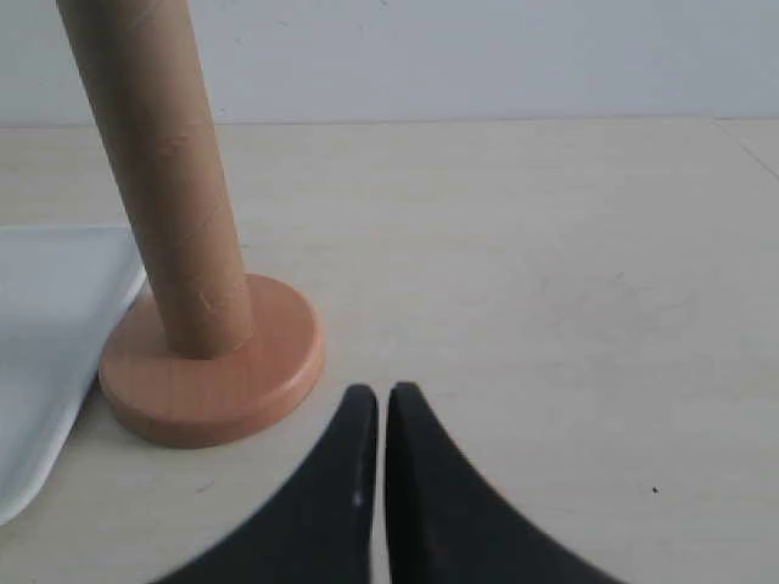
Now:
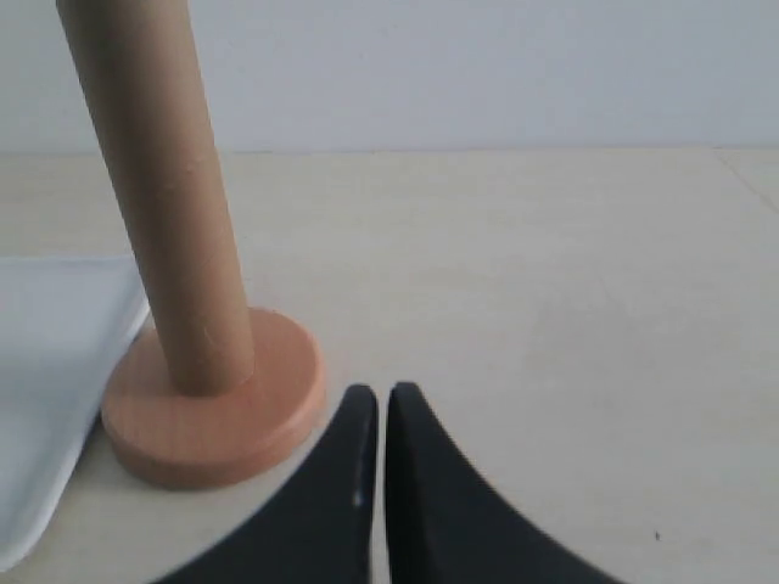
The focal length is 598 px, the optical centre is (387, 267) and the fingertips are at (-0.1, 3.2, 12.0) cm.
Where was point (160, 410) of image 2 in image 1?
[157, 372]
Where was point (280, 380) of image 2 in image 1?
[278, 343]
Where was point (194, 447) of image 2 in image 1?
[192, 407]
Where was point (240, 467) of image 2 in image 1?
[238, 426]
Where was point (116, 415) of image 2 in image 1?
[113, 377]
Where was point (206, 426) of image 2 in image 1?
[204, 387]
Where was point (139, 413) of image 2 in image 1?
[136, 375]
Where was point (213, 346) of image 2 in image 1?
[209, 310]
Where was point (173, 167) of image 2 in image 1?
[167, 131]
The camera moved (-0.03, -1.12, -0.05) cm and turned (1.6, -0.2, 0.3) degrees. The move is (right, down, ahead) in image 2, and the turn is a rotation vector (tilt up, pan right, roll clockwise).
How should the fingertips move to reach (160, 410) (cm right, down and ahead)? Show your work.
Match in image 1: (157, 372)
Lens distortion: small
Without the rotation = (157, 372) rotated by (-1.6, 0.2, -0.3) degrees = (159, 390)
Disparity in y = 390 - 410 = -20 px
Pixels from centre = 390 - 267 = 123 px
Depth = (focal length * move down - pixels from centre * move ahead) / disparity = (598 * (-1.12) - 123 * (-0.05)) / (-20) = (-669.76 - (-6.15)) / (-20) = -663.61 / (-20) = 33.2 cm
Right of the camera = (x - centre x) * depth / focal length = (160 - 387) * 33.2 / 598 = -12.6 cm
Down from the camera = (y - centre y) * depth / focal length = (410 - 267) * 33.2 / 598 = 7.9 cm
From the fingertips = (right, down, depth) - fingertips = (-12.6, 7.9, 33.2) - (-0.1, 3.2, 12.0) = (-12.5, 4.7, 21.2) cm
Between the fingers? no
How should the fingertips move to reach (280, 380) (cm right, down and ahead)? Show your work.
Match in image 1: (278, 343)
Lens distortion: small
Without the rotation = (278, 343) rotated by (-1.6, 0.2, -0.3) degrees = (280, 361)
Disparity in y = 361 - 380 = -19 px
Pixels from centre = 361 - 267 = 94 px
Depth = (focal length * move down - pixels from centre * move ahead) / disparity = (598 * (-1.12) - 94 * (-0.05)) / (-19) = (-669.76 - (-4.7)) / (-19) = -665.06 / (-19) = 35.0 cm
Right of the camera = (x - centre x) * depth / focal length = (280 - 387) * 35.0 / 598 = -6.3 cm
Down from the camera = (y - centre y) * depth / focal length = (380 - 267) * 35.0 / 598 = 6.6 cm
From the fingertips = (right, down, depth) - fingertips = (-6.3, 6.6, 35.0) - (-0.1, 3.2, 12.0) = (-6.2, 3.4, 23.0) cm
Between the fingers? no
